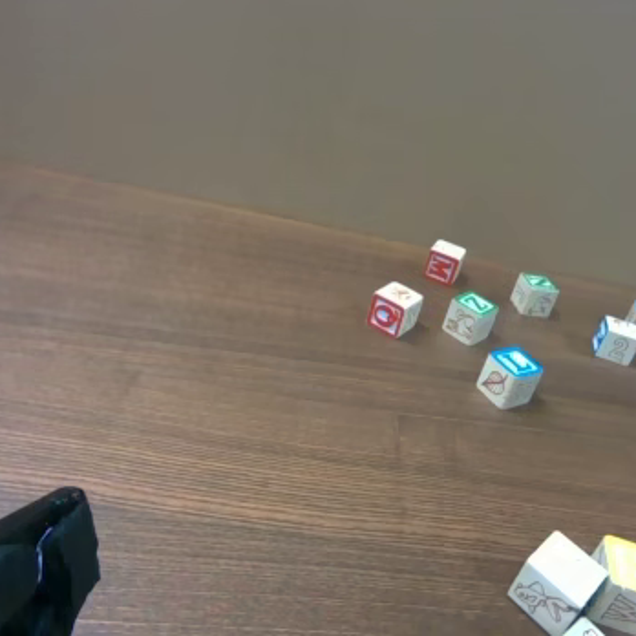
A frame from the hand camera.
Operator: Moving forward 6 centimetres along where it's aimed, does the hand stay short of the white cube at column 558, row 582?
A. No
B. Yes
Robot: B. Yes
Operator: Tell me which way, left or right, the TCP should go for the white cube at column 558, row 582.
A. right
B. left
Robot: A. right
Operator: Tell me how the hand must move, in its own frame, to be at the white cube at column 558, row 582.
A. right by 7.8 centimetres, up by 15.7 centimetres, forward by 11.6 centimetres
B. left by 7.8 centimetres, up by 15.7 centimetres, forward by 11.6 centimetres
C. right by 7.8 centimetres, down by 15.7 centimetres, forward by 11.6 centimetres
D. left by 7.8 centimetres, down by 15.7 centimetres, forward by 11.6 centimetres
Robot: C. right by 7.8 centimetres, down by 15.7 centimetres, forward by 11.6 centimetres
